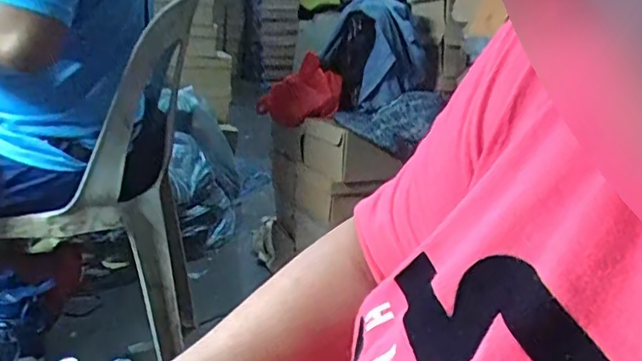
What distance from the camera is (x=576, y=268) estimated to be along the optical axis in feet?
0.567

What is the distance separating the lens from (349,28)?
125.6cm

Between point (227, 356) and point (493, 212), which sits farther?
point (227, 356)

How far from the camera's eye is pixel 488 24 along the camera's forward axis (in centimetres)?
110.4

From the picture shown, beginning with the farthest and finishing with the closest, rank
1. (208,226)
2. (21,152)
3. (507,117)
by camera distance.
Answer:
(208,226), (21,152), (507,117)

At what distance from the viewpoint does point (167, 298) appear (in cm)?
109.8

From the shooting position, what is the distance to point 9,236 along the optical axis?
36.35 inches

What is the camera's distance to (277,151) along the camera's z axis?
1.359 metres

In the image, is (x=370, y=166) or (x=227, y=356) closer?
(x=227, y=356)

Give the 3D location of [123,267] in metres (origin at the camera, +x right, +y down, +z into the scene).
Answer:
(-0.551, 0.244, 1.616)

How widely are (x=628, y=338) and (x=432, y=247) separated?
0.083m

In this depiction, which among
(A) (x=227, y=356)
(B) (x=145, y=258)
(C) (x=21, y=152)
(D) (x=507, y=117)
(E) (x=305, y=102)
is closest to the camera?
(D) (x=507, y=117)

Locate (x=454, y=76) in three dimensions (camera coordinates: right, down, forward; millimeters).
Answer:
(307, -240, 1331)

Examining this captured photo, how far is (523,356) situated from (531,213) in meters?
0.049

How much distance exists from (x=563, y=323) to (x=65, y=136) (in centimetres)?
87.6

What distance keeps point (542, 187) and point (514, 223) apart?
0.015 metres

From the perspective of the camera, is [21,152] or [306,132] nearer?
[21,152]

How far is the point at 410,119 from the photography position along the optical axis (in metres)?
1.089

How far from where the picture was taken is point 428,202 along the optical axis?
0.299 m

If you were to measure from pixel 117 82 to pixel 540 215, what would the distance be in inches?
32.79

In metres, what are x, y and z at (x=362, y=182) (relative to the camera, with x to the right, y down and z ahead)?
(0.081, 0.004, 1.135)

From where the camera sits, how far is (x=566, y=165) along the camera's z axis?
19.4 cm

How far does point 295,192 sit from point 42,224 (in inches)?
22.52
